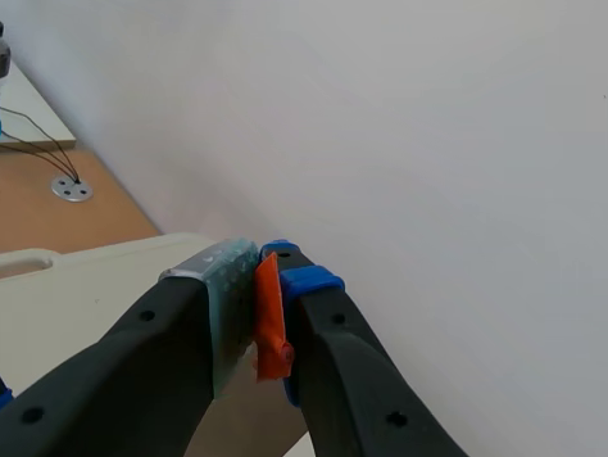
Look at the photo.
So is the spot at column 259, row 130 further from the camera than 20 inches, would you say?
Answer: Yes.
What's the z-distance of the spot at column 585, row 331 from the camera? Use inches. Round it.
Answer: 21 inches.
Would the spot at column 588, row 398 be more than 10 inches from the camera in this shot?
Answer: Yes.
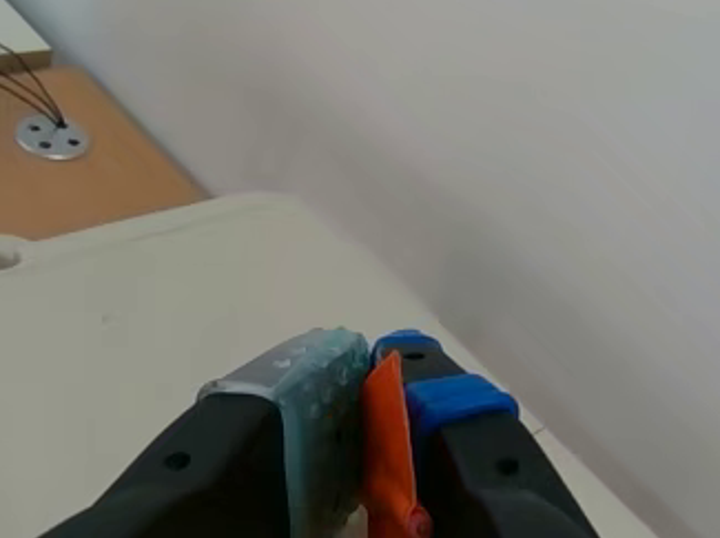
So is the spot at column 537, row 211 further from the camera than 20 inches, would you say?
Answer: Yes.
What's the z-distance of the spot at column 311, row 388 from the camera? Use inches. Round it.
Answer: 4 inches.
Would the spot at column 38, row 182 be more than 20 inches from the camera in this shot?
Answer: Yes.
